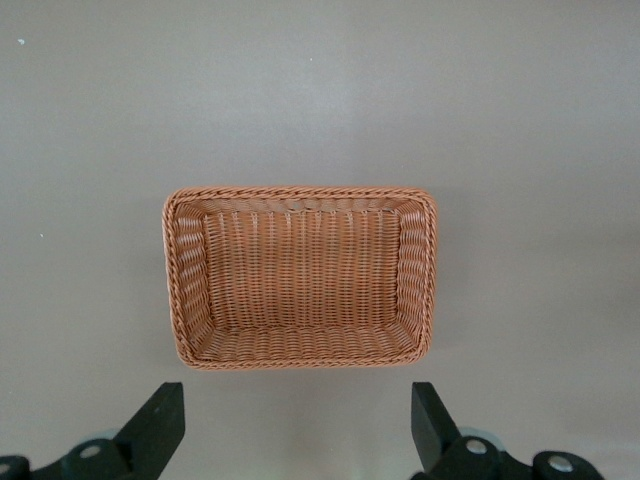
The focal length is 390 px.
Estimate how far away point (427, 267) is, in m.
0.51
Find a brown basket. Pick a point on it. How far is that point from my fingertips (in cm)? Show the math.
Where the fingertips would meet: pixel (298, 390), depth ≈ 16.4 cm
Brown basket: pixel (287, 277), depth ≈ 55.4 cm
Forward = object depth − fingertip depth = 55.4 − 16.4 = 39.0 cm
Right of the fingertips ≈ -4.0 cm
Down from the fingertips ≈ -1.5 cm
Total distance = √(forward² + right² + down²) = √(39.0² + (-4.0)² + (-1.5)²) = 39.2 cm
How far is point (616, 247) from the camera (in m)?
0.58
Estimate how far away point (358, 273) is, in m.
0.56
